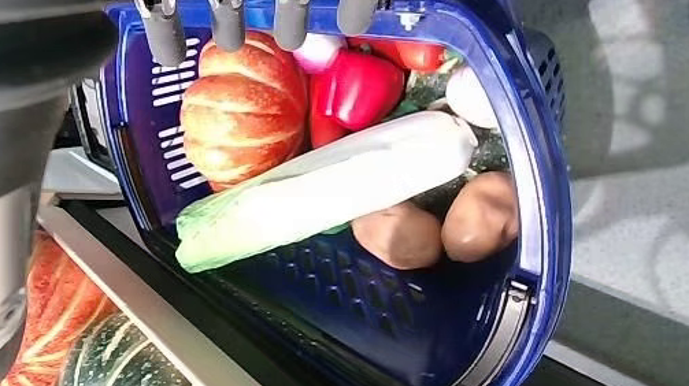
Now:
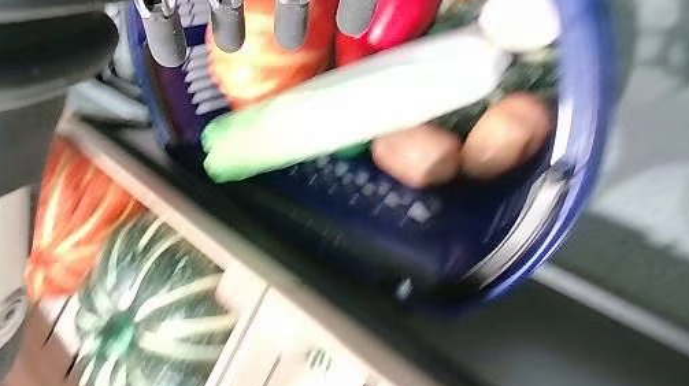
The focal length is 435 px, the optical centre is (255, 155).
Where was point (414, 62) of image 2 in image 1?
[382, 143]
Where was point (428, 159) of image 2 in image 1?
[409, 240]
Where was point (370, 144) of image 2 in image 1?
[351, 222]
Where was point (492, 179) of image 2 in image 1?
[477, 262]
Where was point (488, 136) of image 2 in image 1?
[467, 215]
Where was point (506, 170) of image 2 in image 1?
[489, 252]
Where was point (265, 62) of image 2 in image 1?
[233, 147]
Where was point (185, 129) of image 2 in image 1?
[161, 214]
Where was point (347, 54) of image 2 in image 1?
[319, 132]
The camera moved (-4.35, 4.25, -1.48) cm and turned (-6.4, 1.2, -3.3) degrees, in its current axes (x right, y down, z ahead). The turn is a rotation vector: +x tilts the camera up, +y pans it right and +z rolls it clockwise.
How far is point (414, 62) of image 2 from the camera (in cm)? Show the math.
In image 1: (382, 143)
Lens distortion: small
Corrected for the turn = (382, 143) rotated by (6.4, -1.2, 3.3) degrees = (375, 101)
Parallax in x = 375 − 414 = -39 px
Pixels from centre = 375 − 255 = 120 px
Depth = (focal length × move right − pixels from centre × move ahead) ÷ parallax = (435 × (-4.35) − 120 × (-1.48)) ÷ (-39) = (-1892.25 − (-177.6)) ÷ (-39) = -1714.65 ÷ (-39) = 44.0 cm
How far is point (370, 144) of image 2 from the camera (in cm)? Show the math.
In image 1: (351, 222)
Lens distortion: small
Corrected for the turn = (351, 222) rotated by (6.4, -1.2, 3.3) degrees = (338, 178)
Parallax in y = 178 − 144 = 34 px
Pixels from centre = 178 − 155 = 23 px
Depth = (focal length × move down − pixels from centre × move ahead) ÷ parallax = (435 × 4.25 − 23 × (-1.48)) ÷ 34 = (1848.75 − (-34.04)) ÷ 34 = 1882.79 ÷ 34 = 55.4 cm
